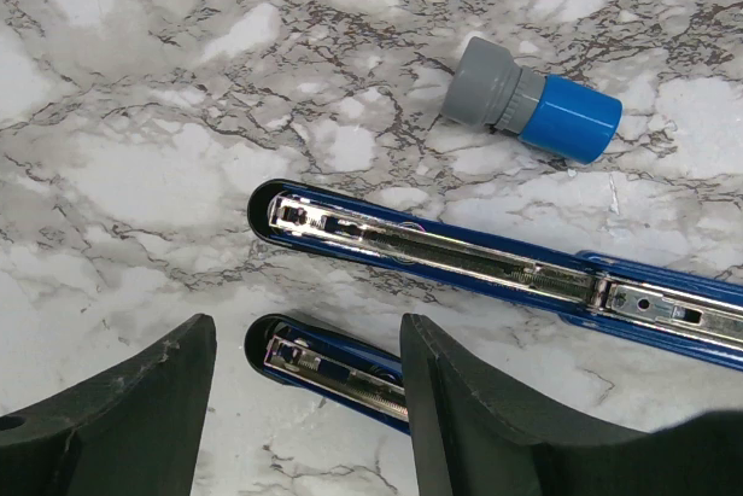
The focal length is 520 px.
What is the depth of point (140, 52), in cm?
24.8
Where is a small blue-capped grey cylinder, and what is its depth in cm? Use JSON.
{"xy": [562, 117], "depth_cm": 19.8}
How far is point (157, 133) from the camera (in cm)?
24.9
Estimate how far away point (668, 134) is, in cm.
21.7
